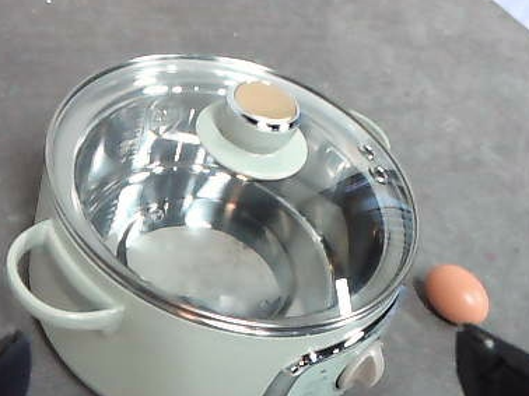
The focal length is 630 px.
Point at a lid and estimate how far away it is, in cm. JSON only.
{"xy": [238, 199], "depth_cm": 51.7}
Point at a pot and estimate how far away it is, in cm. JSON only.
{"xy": [220, 246], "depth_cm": 51.1}
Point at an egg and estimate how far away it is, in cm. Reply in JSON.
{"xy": [455, 293], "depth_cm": 53.7}
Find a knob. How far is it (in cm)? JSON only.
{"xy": [365, 370], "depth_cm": 38.2}
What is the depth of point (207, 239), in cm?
51.5
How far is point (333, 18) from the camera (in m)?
0.877
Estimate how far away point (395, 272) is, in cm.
39.4
